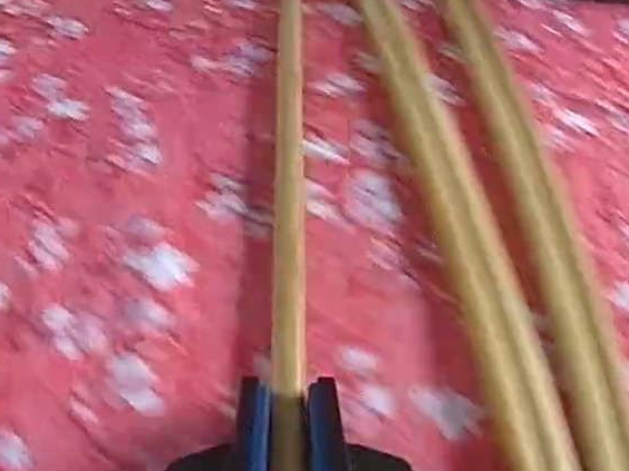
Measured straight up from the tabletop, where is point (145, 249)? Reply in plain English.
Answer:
Its height is 0 millimeters.
